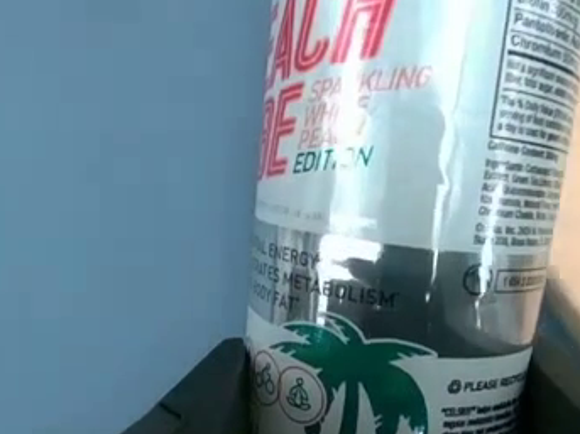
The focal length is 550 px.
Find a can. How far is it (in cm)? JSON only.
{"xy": [406, 257], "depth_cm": 7.8}
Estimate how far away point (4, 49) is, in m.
0.246
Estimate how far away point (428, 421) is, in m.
0.081
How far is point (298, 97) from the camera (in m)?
0.083
